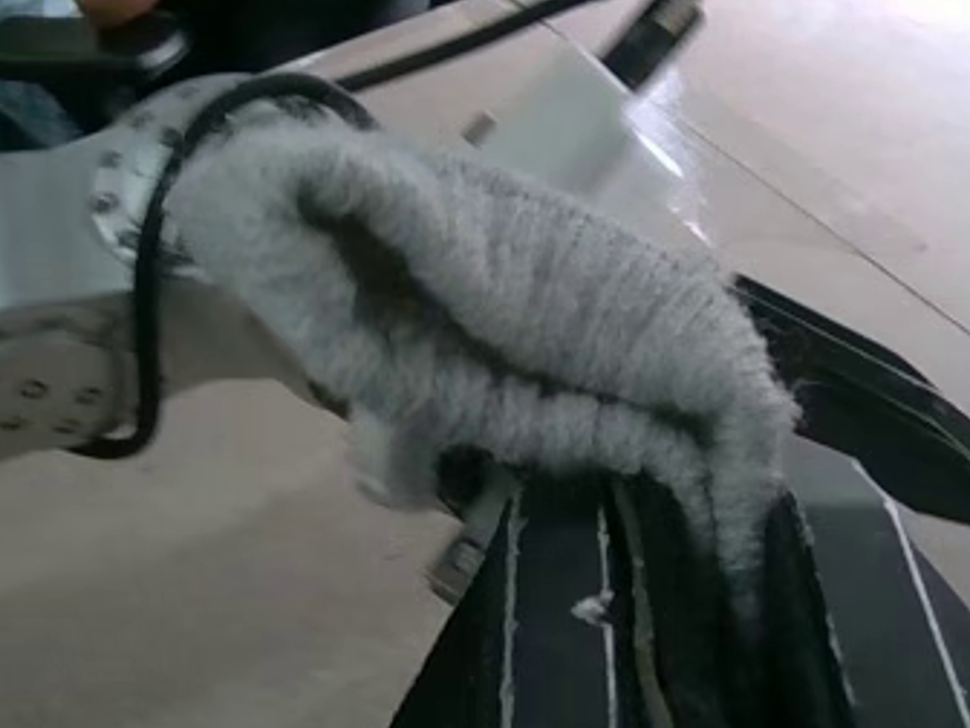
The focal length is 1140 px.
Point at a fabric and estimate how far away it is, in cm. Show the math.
Pixel: (448, 296)
Edge pixels: (198, 264), (789, 424)
Span in the image = √((789 − 198)² + (424 − 264)²) = 612 px
Actual span ≈ 4.5 cm
Distance = focal length × actual span ÷ span in the image = 1140 × 4.5 ÷ 612 = 8.4 cm
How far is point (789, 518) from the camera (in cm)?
7.2
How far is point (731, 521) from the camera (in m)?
0.07
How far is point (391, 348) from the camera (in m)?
0.08
